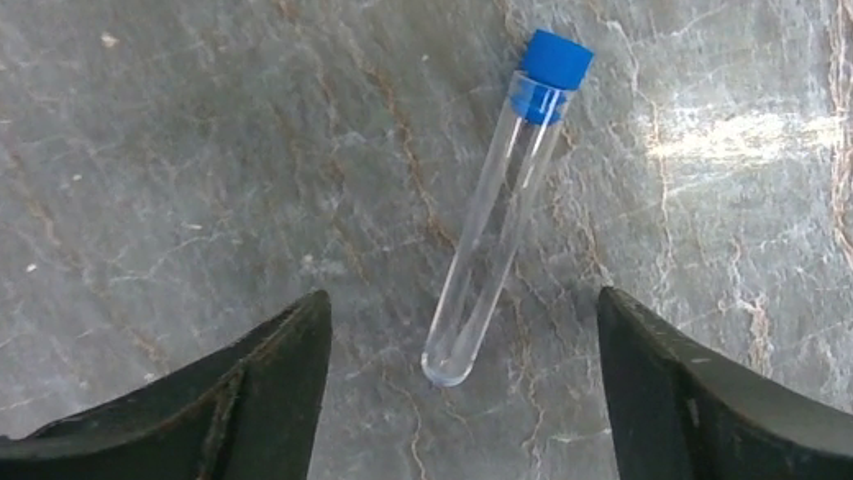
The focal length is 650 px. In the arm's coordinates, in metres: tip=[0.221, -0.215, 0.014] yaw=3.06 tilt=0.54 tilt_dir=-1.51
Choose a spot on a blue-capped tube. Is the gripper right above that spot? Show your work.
Blue-capped tube: pixel (555, 63)
Where the gripper would land: (467, 294)
Error right in the image ≈ 0.019 m
Error up in the image ≈ 0.055 m
Image right, in the arm's axes = (cos(yaw), sin(yaw)) = (cos(3.06), sin(3.06)) = (-0.997, 0.082)
Image up, in the arm's axes = (-sin(yaw), cos(yaw)) = (-0.082, -0.997)
Move = error right × image right + error up × image up = 0.019 × (-0.997, 0.082) + 0.055 × (-0.082, -0.997) = (-0.023, -0.053) m
Goal = tip + move = (0.221, -0.215) + (-0.023, -0.053) = (0.198, -0.268) m
Length of the move = √((-0.023)² + (-0.053)²) = 0.058 m
Lined up (within 0.02 m)? 0.058 ≥ 0.02, so no
